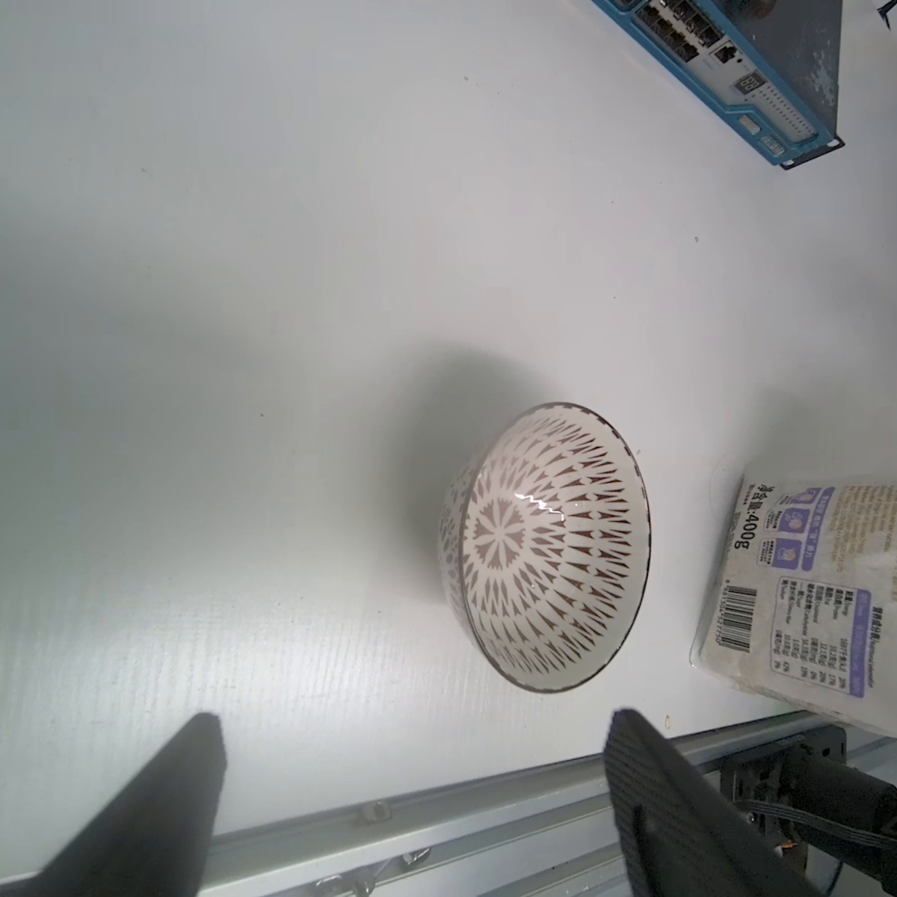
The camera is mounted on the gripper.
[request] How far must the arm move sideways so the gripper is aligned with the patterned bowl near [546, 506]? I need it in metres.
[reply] Right: 0.070m.
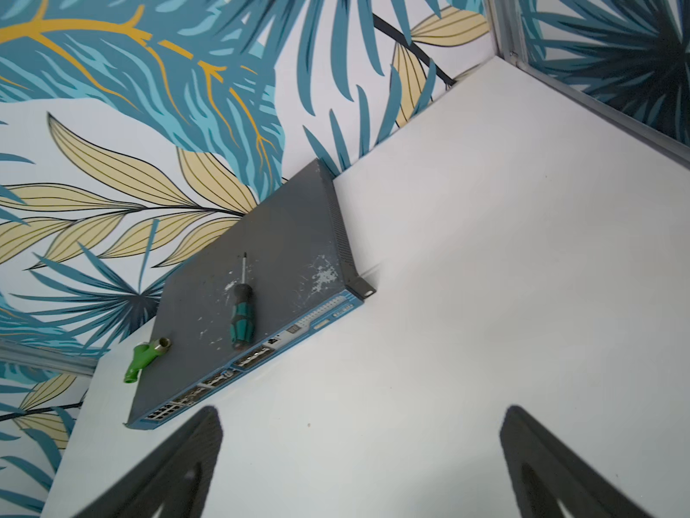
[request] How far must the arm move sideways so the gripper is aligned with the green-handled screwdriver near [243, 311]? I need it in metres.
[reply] Left: 0.162m.
